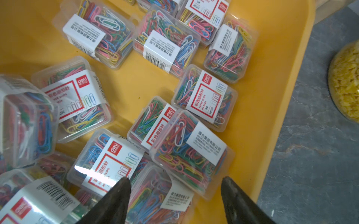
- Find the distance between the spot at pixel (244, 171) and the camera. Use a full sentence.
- Looking through the camera, the spot at pixel (244, 171) is about 10.7 centimetres away.
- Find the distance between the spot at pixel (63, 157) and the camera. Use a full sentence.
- Looking through the camera, the spot at pixel (63, 157) is about 12.3 centimetres away.
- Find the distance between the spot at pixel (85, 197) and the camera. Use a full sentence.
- Looking through the camera, the spot at pixel (85, 197) is about 11.5 centimetres away.
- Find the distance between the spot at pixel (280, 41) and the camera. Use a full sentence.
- Looking through the camera, the spot at pixel (280, 41) is about 13.8 centimetres away.
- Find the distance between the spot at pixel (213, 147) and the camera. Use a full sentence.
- Looking through the camera, the spot at pixel (213, 147) is about 11.5 centimetres away.
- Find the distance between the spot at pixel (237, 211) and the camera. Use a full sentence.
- Looking through the camera, the spot at pixel (237, 211) is about 7.3 centimetres away.
